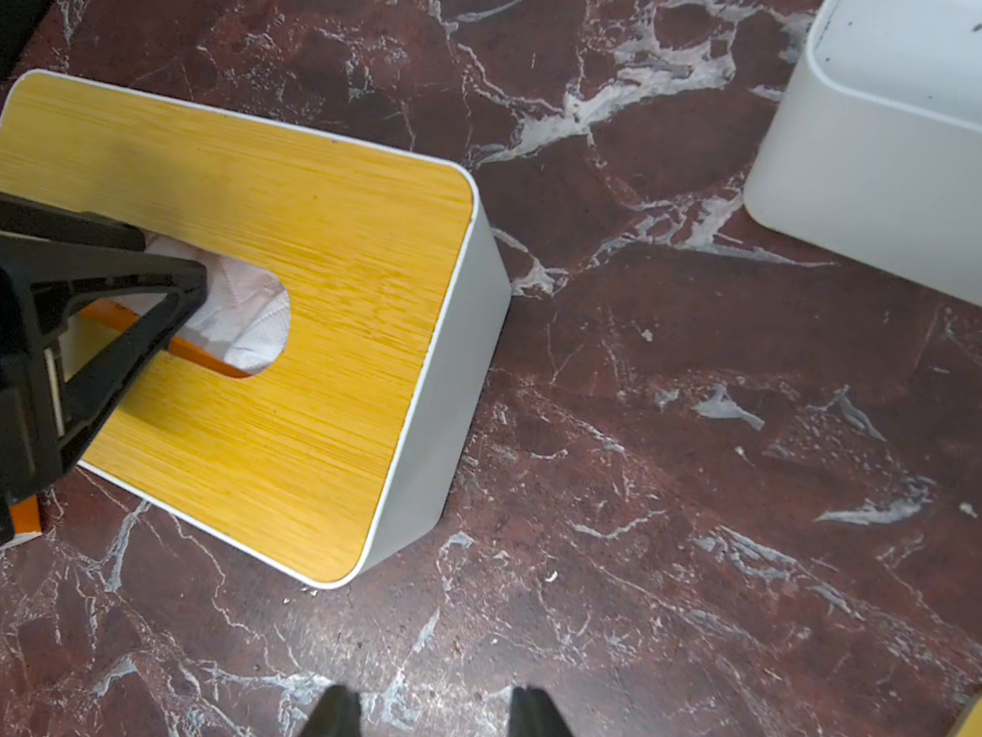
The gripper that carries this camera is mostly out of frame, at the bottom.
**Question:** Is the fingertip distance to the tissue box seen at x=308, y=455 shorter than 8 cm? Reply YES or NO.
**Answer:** NO.

